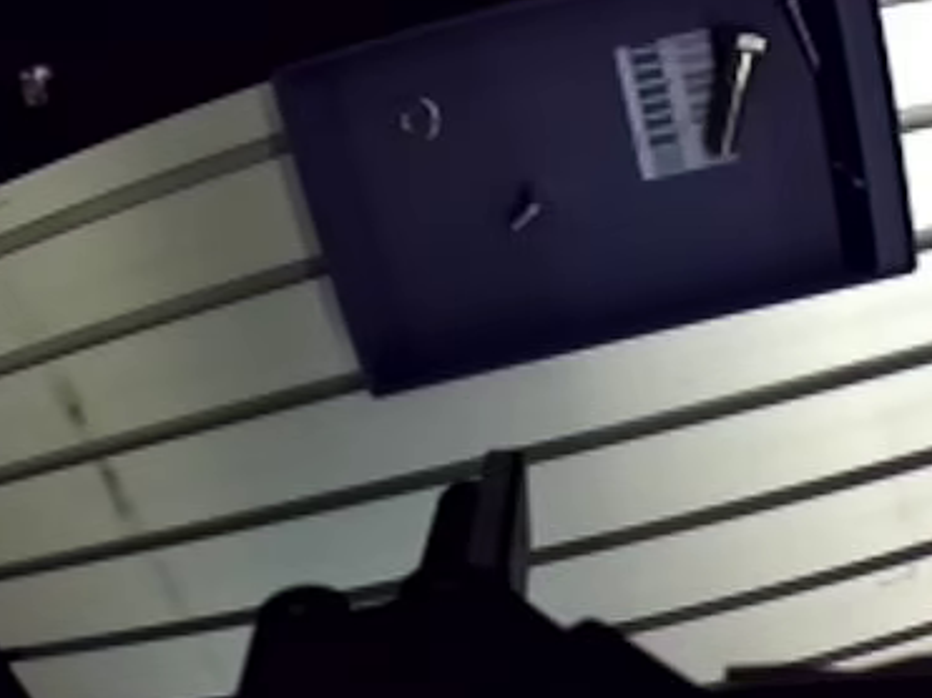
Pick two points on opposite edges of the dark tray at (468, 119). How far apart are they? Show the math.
True span ~ 20.7 cm
Edges: (318, 229), (889, 97)
Apparent span = sqrt((889 - 318)**2 + (229 - 97)**2) = 586 px
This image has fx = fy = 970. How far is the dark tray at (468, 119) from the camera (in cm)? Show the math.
Distance = focal length * true span / apparent span = 970 * 20.7 / 586 = 34.3 cm
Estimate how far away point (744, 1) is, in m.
0.33
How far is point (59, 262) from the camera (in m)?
0.35
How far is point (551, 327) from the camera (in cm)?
37.0
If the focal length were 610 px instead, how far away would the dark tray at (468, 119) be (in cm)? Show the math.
Distance = focal length * true span / apparent span = 610 * 20.7 / 586 = 21.5 cm
